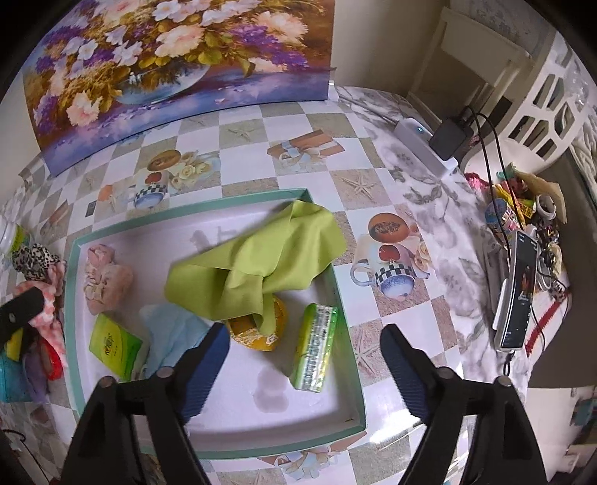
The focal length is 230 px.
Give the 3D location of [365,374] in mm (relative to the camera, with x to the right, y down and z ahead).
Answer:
(60, 107, 195)

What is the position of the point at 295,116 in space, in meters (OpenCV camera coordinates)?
(-0.011, -0.226, 0.303)

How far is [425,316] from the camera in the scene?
0.721 ft

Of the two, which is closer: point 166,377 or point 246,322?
point 166,377

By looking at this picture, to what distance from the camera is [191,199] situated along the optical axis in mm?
240

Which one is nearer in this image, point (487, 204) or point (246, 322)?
point (246, 322)

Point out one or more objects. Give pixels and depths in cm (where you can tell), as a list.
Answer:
- green tissue pack (114, 345): 14.9 cm
- power strip (425, 147): 28.7 cm
- pink scrunchie (106, 278): 16.0 cm
- flower painting (168, 63)
- phone (517, 295)
- light blue face mask (175, 332): 16.6 cm

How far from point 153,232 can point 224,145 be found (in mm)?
151

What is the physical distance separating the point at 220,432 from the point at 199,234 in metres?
0.199

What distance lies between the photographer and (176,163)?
0.837 feet

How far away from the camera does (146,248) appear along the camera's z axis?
210 mm

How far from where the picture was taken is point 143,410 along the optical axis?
53mm

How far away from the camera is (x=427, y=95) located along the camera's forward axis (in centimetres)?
41.1

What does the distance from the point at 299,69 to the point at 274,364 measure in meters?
0.417

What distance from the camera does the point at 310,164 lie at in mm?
273

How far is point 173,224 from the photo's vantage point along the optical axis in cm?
21.6

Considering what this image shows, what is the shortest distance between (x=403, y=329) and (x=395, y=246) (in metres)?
0.093

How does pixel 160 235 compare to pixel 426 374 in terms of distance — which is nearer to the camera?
pixel 426 374
